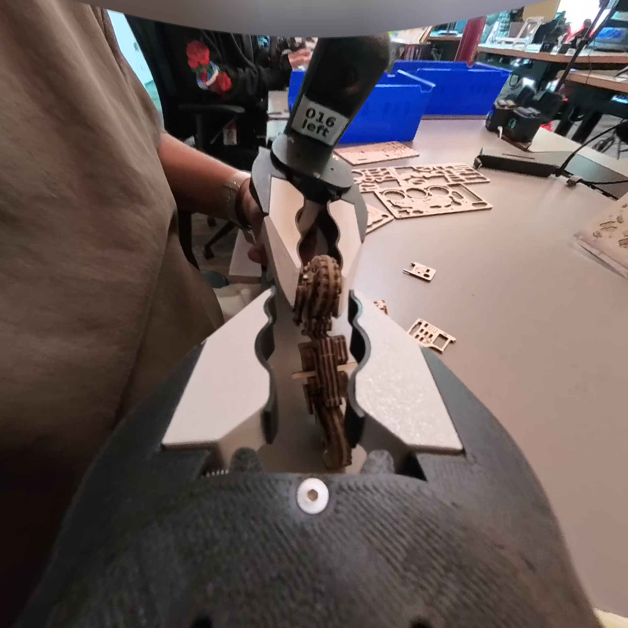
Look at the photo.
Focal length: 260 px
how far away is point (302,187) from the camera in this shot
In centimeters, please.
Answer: 21.1cm.
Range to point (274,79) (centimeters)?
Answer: 99.3cm.
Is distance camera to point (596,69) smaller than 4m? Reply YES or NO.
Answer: YES.
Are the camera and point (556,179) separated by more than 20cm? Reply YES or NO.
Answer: YES.
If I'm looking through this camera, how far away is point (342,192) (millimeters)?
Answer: 218mm.
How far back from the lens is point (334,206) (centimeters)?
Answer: 20.4cm.
